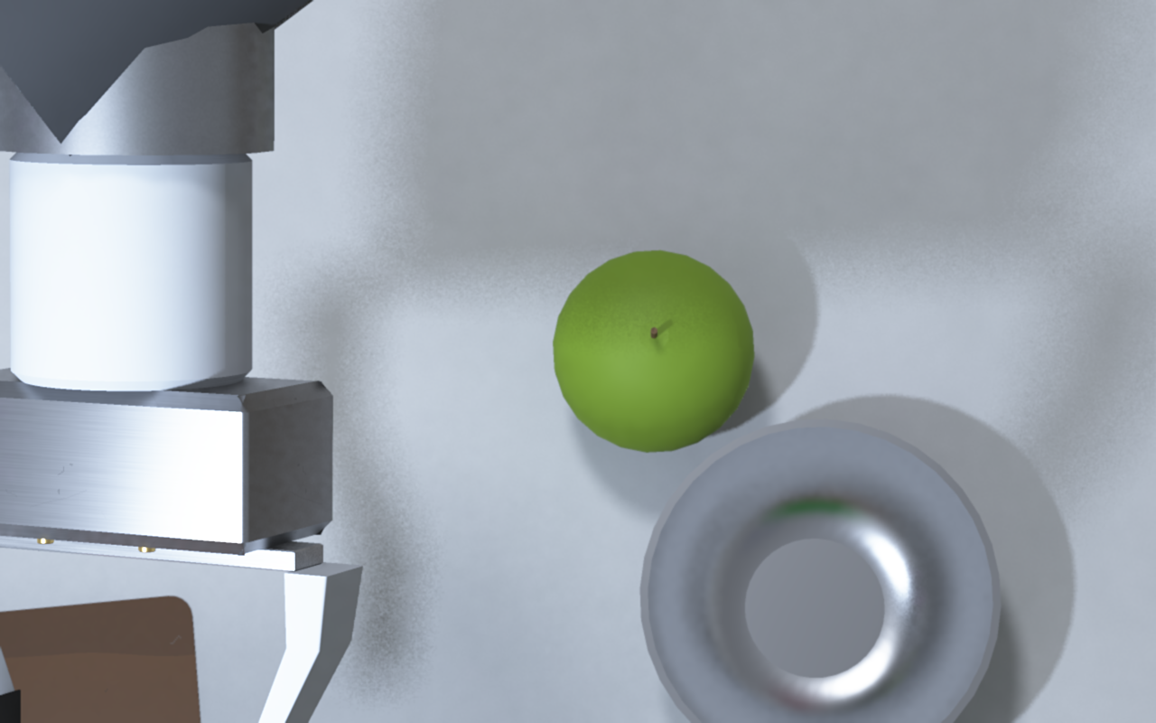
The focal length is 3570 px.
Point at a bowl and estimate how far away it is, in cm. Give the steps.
Position in the image: (820, 583)
Endpoints: (642, 571), (998, 571)
Apparent span = 998 − 642 = 356 px
True span ≈ 13.3 cm
Distance = focal length × true span / apparent span = 3570 × 13.3 / 356 = 133.4 cm
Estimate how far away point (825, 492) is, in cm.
137.5
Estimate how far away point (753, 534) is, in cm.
137.9
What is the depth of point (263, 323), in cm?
140.1
